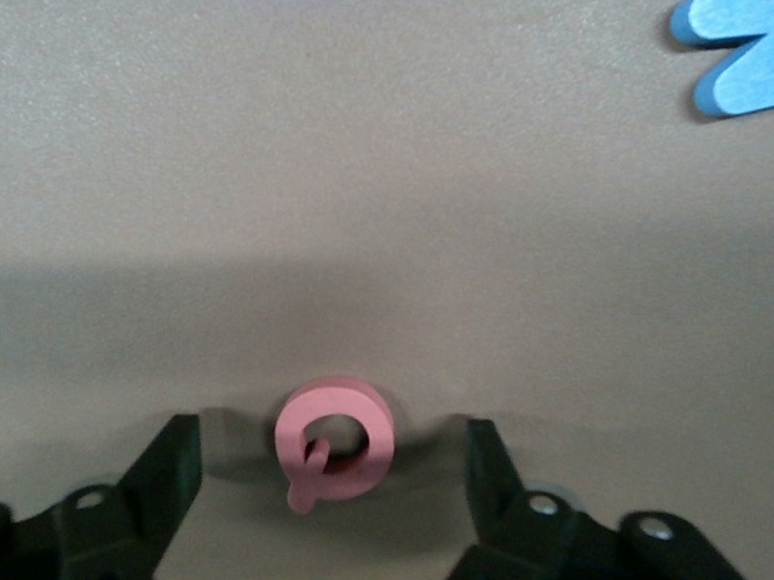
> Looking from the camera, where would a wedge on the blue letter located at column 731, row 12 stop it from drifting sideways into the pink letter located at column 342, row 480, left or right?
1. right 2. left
2
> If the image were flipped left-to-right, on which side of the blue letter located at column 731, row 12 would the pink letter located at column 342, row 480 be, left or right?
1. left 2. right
2
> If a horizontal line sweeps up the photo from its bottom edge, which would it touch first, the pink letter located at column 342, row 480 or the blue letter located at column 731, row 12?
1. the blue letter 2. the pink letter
2
